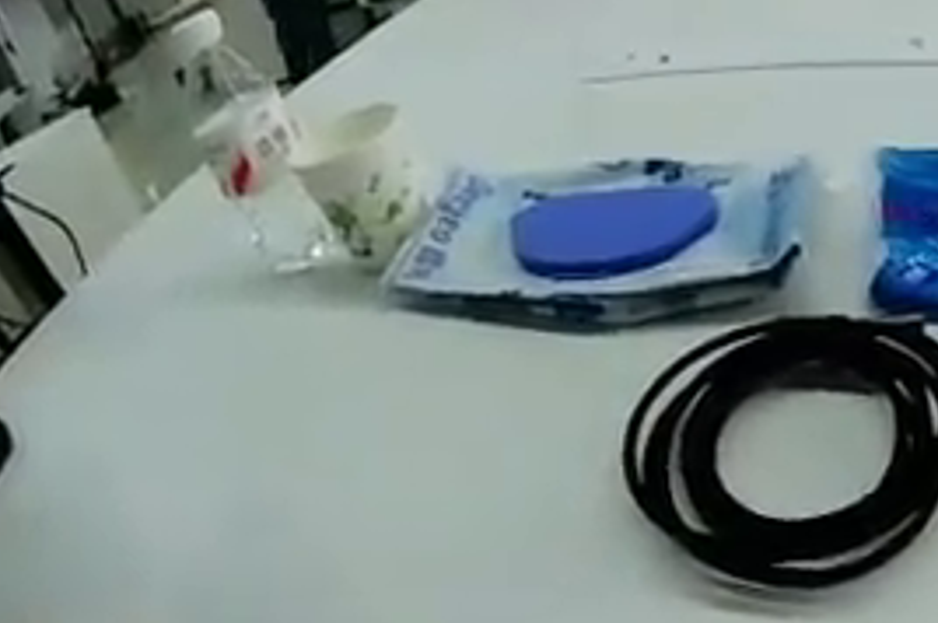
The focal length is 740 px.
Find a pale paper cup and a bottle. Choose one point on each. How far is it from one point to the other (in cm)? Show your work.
Pale paper cup: pixel (355, 162), depth ≈ 36.8 cm
Bottle: pixel (253, 134), depth ≈ 39.1 cm
Offset across the image ≈ 7.8 cm
Depth offset = 39.1 − 36.8 = 2.3 cm
Total distance = √(offset across the image² + depth offset²) = √(7.8² + 2.3²) = 8.1 cm
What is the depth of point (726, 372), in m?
0.268
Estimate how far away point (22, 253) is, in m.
0.764
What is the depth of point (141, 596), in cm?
27.8
